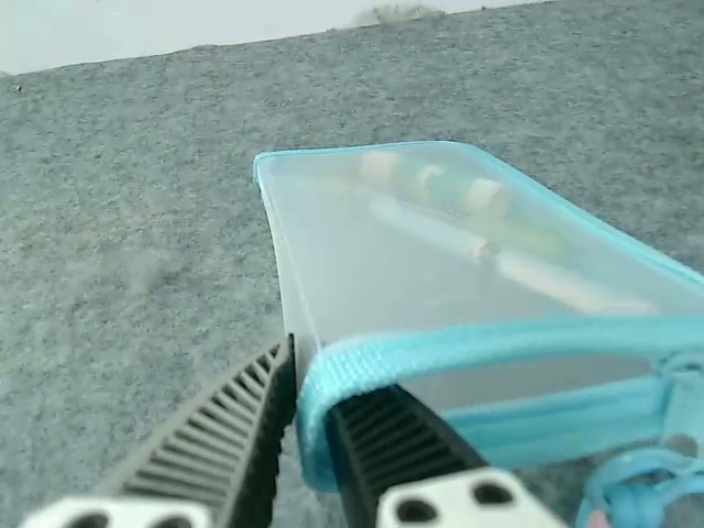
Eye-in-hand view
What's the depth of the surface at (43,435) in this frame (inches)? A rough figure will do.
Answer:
It's 8 in away.
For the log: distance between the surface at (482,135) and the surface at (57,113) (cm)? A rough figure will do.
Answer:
roughly 30 cm
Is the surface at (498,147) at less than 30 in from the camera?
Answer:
Yes.
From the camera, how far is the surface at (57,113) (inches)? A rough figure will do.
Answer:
14 in from the camera.
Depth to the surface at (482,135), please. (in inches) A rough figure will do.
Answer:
Roughly 12 in.
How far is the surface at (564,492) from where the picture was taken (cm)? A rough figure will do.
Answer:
It's about 18 cm away.
